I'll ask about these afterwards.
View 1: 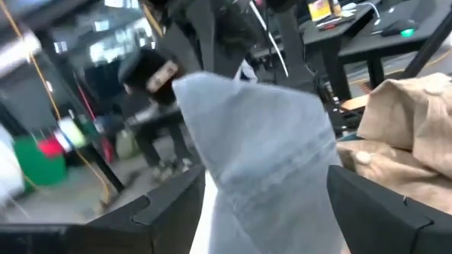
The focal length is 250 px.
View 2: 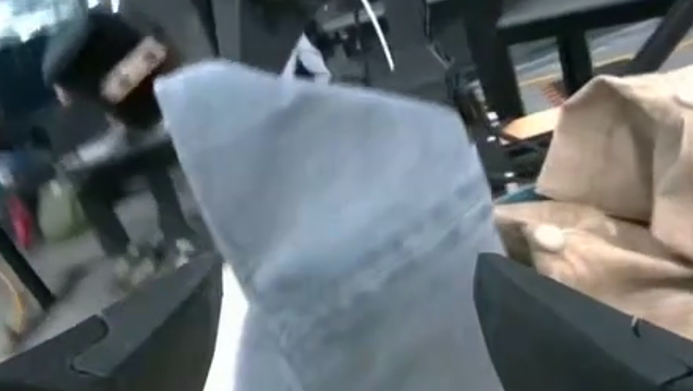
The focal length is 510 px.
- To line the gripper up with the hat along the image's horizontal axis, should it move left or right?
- Right.
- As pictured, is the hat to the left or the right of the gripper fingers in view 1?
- Right.
